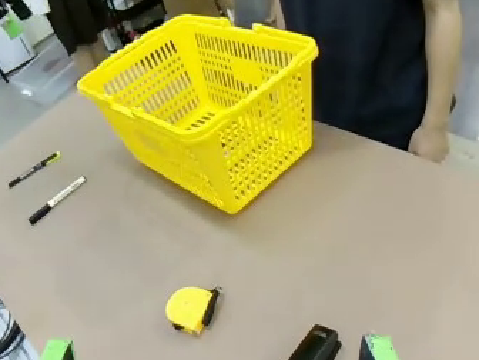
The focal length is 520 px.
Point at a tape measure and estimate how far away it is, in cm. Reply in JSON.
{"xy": [190, 310], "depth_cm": 64.4}
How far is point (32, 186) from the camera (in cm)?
102.5
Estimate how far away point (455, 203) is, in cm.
66.4
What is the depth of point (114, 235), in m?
0.84
